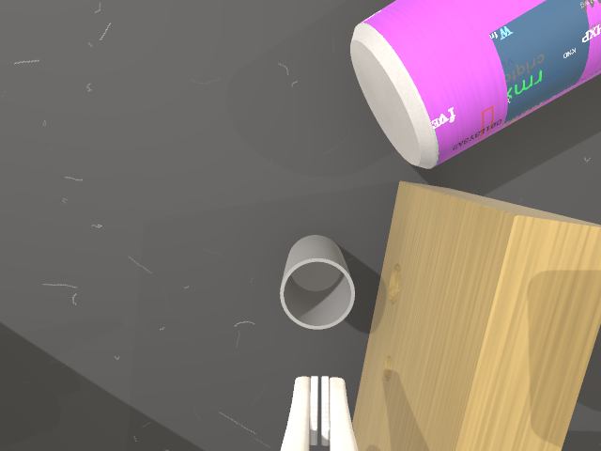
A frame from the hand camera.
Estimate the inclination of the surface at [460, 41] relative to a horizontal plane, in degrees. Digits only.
9
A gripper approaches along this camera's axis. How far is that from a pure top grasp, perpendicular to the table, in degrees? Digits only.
10
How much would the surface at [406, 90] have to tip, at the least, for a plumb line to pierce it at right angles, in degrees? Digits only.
45
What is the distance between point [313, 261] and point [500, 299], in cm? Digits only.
8.0
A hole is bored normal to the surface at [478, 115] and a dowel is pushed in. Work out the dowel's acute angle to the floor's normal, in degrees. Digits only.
37
